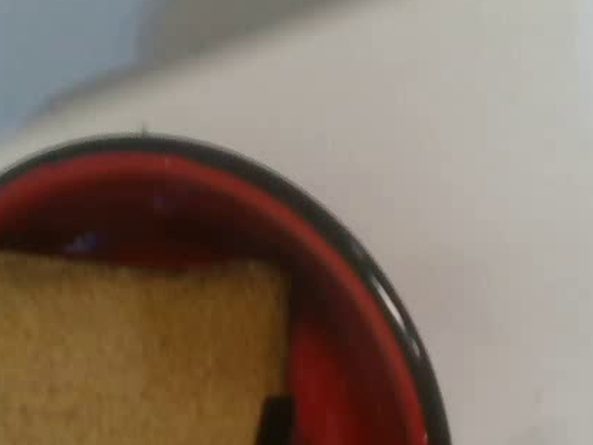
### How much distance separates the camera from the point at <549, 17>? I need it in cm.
It's 21.4 centimeters away.

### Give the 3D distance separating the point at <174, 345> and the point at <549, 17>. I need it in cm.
I'd say 12.0 centimeters.

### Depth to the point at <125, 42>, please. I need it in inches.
Close to 10.1 inches.

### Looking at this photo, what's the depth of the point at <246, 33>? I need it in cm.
24.3 centimeters, roughly.

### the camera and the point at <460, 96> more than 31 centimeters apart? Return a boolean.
false

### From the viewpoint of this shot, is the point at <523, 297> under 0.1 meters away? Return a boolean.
false

